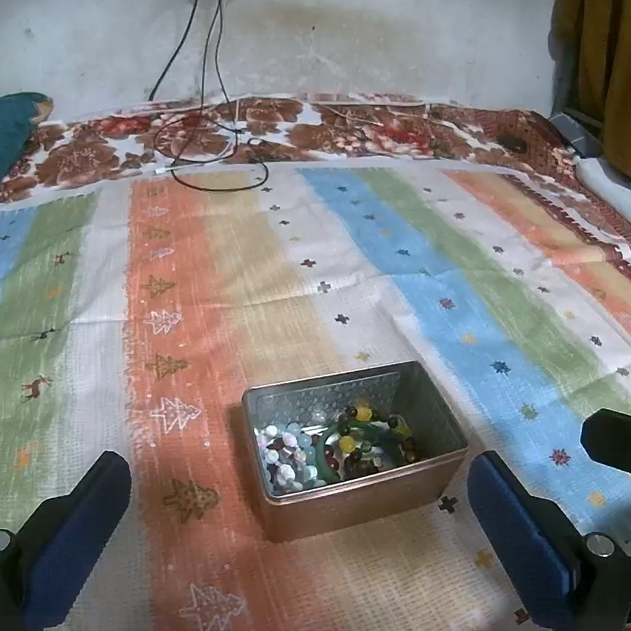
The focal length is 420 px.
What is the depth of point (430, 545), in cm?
26.5
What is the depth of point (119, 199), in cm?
64.0
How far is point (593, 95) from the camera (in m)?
0.914
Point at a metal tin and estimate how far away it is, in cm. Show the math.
Position in the image: (402, 387)
Opposite edges: (340, 373), (370, 520)
Apparent size = √((370 - 340)² + (520 - 373)²) = 150 px
Actual size ≈ 11.1 cm
Distance from the camera = focal length × actual size / apparent size = 420 × 11.1 / 150 = 31.1 cm
